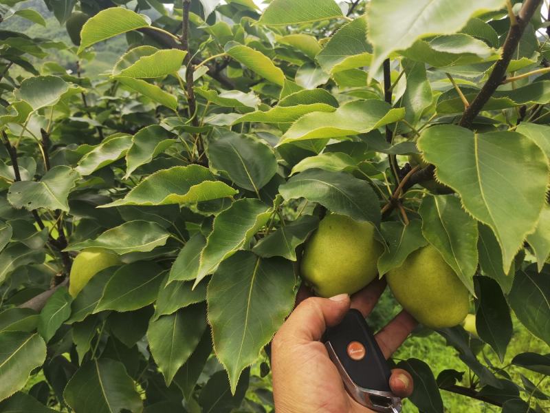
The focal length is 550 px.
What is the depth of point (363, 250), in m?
0.461
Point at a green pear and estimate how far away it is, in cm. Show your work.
Position in the image: (340, 256)
Endpoints: (314, 290), (368, 222)
Apparent size = sqrt((368 - 314)**2 + (290 - 222)**2) = 87 px
Real size ~ 7.3 cm
Distance from the camera = focal length * real size / apparent size = 550 * 7.3 / 87 = 46.1 cm
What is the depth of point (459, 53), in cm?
35.1
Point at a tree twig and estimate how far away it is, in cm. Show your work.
Position in the image: (388, 129)
Endpoints: (386, 58), (396, 184)
Apparent size = sqrt((396 - 386)**2 + (184 - 58)**2) = 126 px
Real size ~ 10.9 cm
Distance from the camera = focal length * real size / apparent size = 550 * 10.9 / 126 = 47.6 cm
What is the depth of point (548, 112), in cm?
46.5
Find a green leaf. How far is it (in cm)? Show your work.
Position in the image: (248, 308)
Endpoints: (232, 392), (263, 258)
Apparent size = sqrt((263 - 232)**2 + (392 - 258)**2) = 138 px
Real size ~ 10.9 cm
Distance from the camera = focal length * real size / apparent size = 550 * 10.9 / 138 = 43.4 cm
